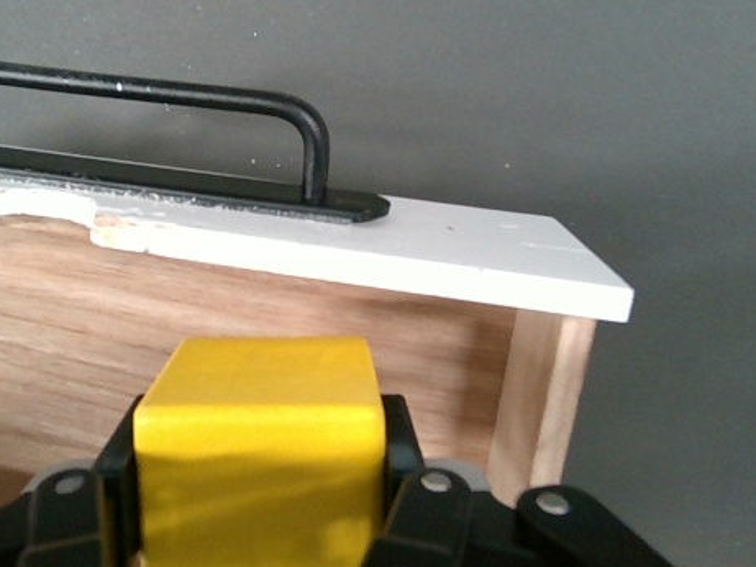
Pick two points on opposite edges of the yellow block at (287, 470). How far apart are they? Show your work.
Actual size ≈ 4.6 cm
Edges: (138, 470), (381, 470)
Size in pixels = 381 − 138 = 243 px
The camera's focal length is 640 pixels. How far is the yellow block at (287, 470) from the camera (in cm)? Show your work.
Depth = focal length × actual size / size in pixels = 640 × 4.6 / 243 = 12.1 cm
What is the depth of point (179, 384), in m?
0.13
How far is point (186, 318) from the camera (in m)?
0.24
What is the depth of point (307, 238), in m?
0.18
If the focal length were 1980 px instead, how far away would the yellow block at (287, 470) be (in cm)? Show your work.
Depth = focal length × actual size / size in pixels = 1980 × 4.6 / 243 = 37.5 cm
